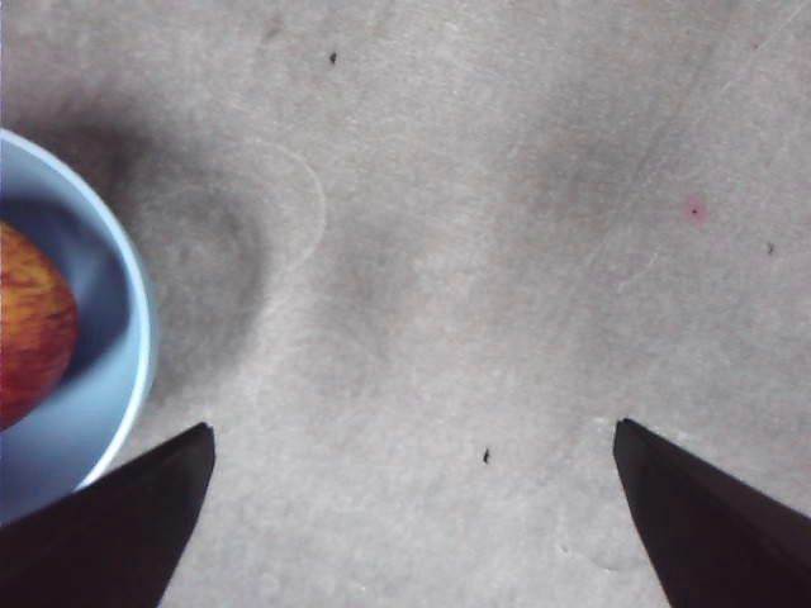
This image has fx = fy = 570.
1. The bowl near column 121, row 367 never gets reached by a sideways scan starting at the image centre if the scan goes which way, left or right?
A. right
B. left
A
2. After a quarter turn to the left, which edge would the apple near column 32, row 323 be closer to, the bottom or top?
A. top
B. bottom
B
